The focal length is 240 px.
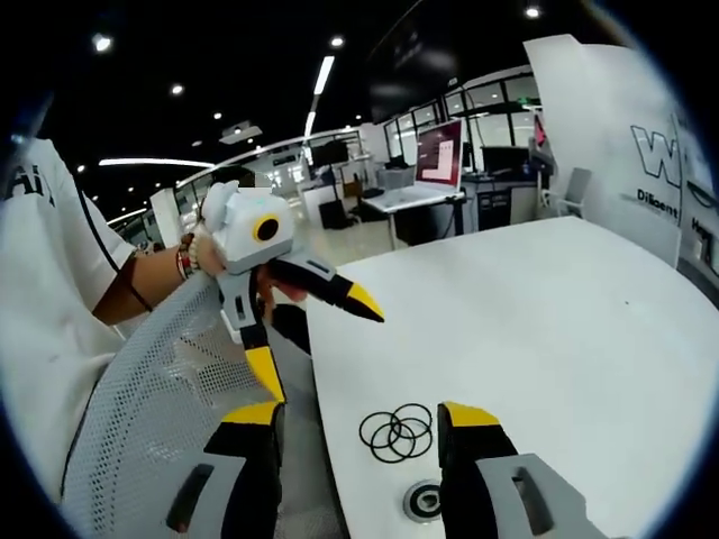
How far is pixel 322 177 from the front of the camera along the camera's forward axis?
11.598ft

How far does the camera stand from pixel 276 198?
19.6 centimetres

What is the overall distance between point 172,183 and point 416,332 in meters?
6.187

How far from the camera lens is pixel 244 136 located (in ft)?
11.490

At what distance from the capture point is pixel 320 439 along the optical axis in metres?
0.226

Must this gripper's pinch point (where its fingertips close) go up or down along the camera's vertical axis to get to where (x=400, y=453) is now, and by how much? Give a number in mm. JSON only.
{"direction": "down", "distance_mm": 95}

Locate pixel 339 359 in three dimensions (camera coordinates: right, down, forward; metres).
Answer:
(-0.029, 0.096, 0.315)

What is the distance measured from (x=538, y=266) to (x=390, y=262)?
1.174ft

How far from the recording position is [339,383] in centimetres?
27.9

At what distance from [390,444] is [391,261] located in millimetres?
432

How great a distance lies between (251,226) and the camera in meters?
0.181

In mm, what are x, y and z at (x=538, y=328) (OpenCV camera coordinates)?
(266, 58, 281)

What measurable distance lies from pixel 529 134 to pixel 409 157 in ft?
9.624

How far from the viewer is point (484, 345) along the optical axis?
0.284 metres

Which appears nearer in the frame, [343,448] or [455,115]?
[343,448]

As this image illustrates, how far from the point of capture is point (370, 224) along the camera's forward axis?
11.821ft

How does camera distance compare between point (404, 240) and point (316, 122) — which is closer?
point (404, 240)

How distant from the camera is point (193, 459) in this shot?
47 mm

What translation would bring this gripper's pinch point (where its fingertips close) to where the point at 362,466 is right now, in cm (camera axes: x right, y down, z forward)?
(-0.3, 10.6, 5.5)

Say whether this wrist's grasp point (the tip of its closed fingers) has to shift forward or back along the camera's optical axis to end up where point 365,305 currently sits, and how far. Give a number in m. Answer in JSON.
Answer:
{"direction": "forward", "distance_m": 0.117}

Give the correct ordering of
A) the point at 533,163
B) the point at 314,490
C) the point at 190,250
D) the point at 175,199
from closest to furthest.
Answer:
the point at 314,490, the point at 190,250, the point at 533,163, the point at 175,199

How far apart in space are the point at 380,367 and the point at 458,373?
0.325ft

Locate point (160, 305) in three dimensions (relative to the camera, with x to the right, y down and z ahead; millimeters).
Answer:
(-194, 16, 168)

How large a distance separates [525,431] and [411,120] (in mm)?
5510

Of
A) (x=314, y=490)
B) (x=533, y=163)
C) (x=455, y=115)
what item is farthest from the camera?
(x=455, y=115)

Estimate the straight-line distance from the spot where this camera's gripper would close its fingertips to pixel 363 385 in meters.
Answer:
0.155

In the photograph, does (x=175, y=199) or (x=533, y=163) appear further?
(x=175, y=199)
